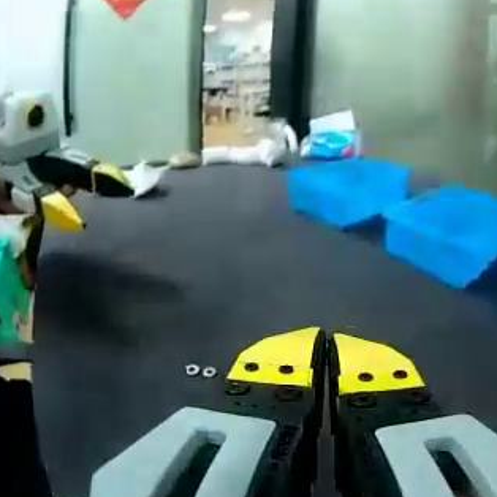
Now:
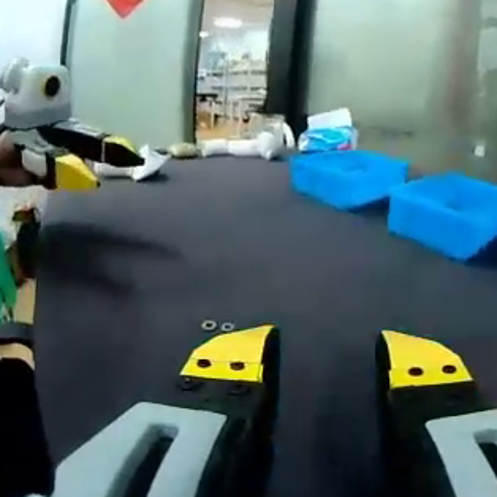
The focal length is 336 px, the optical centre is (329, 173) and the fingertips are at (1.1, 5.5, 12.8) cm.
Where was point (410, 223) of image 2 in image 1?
[407, 249]
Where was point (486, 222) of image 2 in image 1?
[486, 246]
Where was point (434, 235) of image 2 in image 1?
[430, 262]
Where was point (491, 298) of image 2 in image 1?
[491, 333]
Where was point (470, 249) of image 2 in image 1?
[469, 275]
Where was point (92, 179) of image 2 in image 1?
[77, 222]
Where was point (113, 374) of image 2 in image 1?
[108, 411]
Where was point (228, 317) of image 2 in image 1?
[222, 346]
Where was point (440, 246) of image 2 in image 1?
[437, 272]
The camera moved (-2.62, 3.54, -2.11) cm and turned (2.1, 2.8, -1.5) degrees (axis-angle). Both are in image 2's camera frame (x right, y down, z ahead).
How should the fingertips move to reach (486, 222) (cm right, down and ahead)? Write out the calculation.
In image 1: (486, 246)
Lens distortion: too large to triangulate
Depth by eye ≈ 32.3 cm
Right of the camera ≈ 16.6 cm
Down from the camera ≈ 5.2 cm
From the fingertips = (right, down, depth) − fingertips = (16.6, 5.2, 32.3) − (1.1, 5.5, 12.8) = (15.5, -0.3, 19.5) cm
Is that point where the fingertips would close? no
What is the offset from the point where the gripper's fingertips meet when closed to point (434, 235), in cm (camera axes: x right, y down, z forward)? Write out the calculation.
In image 1: (430, 262)
Lens distortion: small
With the camera's turn undone = (430, 262) rotated by (-2.1, -2.8, 1.5) degrees = (411, 276)
Parallax in y = 276 − 235 = 41 px
Pixels from centre = 276 − 173 = 103 px
Depth = (focal length × move down − pixels from centre × move ahead) / parallax = (336 × 3.54 − 103 × (-2.11)) / 41 = (1189.44 − (-217.33)) / 41 = 1406.77 / 41 = 34.3 cm
Right of the camera ≈ 11.3 cm
Down from the camera ≈ 6.7 cm
From the fingertips = (right, down, depth) − fingertips = (11.3, 6.7, 34.3) − (1.1, 5.5, 12.8) = (10.2, 1.2, 21.5) cm
Is that point where the fingertips would close? no
